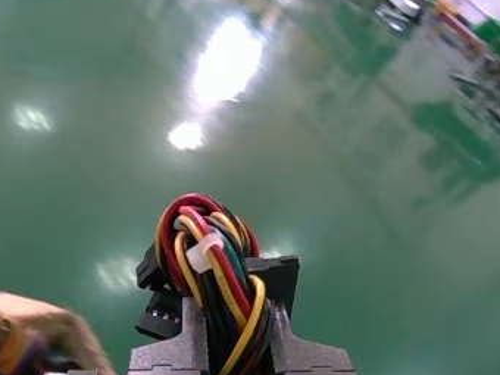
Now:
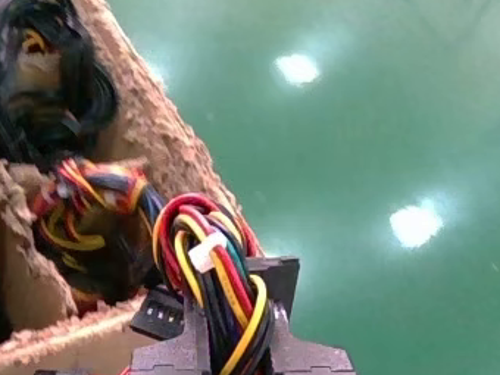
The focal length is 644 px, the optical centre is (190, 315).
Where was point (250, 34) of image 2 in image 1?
hidden
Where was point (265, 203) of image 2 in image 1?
out of view
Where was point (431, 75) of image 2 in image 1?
[392, 282]
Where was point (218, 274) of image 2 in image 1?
moved
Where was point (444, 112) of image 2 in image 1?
[406, 316]
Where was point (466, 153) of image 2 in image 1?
[428, 354]
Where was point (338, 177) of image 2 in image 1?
hidden
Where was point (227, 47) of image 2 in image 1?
hidden
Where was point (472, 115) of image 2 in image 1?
[431, 318]
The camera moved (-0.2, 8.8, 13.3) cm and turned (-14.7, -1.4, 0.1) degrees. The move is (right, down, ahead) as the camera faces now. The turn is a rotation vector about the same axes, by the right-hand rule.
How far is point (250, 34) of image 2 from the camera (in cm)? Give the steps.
In image 1: hidden, so can't triangulate
Depth ≈ 207.6 cm
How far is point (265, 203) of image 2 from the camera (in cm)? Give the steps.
In image 1: out of view, so can't triangulate
Depth ≈ 169.9 cm
